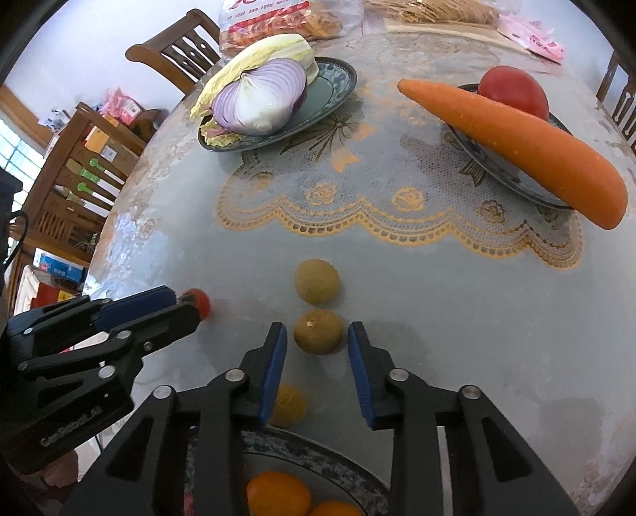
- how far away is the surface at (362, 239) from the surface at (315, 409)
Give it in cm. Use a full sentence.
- The segment joining the surface at (315, 409) and the surface at (362, 239) has a length of 10.5 cm.
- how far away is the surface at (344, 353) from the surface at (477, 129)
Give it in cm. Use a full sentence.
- The segment joining the surface at (477, 129) and the surface at (344, 353) has a length of 15.8 cm.
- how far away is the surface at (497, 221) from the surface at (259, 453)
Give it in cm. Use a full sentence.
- The segment joining the surface at (259, 453) and the surface at (497, 221) has a length of 20.6 cm.
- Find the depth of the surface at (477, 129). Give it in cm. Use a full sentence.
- From the viewpoint of this photo, the surface at (477, 129) is 11.0 cm away.
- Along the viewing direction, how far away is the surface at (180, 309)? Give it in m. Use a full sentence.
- In this image, the depth of the surface at (180, 309) is roughly 0.113 m.
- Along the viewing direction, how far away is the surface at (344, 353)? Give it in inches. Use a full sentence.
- Along the camera's viewing axis, the surface at (344, 353) is 5.0 in out.
